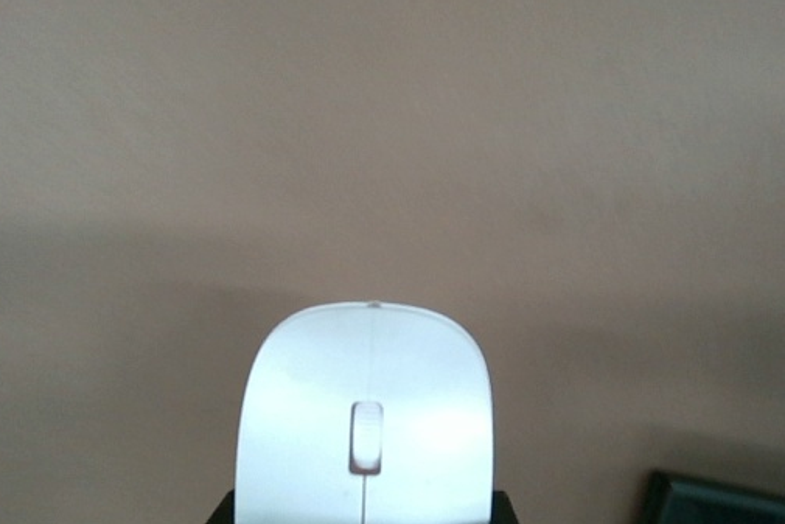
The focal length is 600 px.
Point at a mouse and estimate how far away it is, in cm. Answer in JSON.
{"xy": [362, 471], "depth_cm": 13.2}
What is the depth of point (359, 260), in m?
0.231
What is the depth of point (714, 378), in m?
0.245
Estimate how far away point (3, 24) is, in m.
0.213
